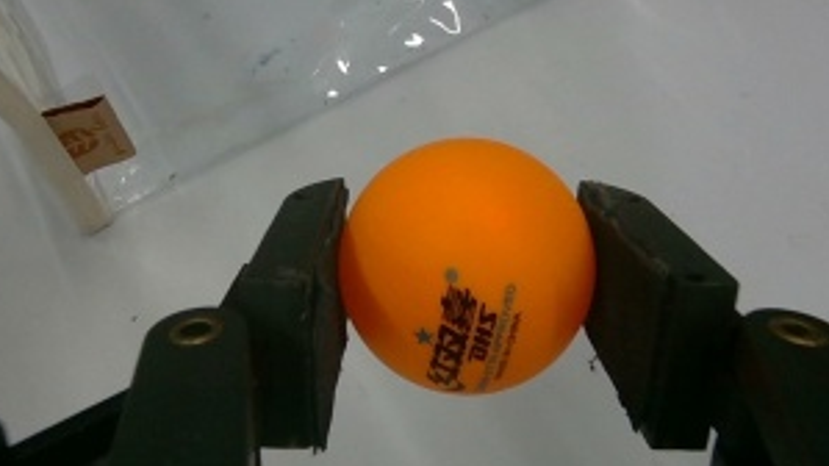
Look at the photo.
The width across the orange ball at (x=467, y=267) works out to 3.3 centimeters.
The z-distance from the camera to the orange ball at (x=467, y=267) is 6.6 centimeters.
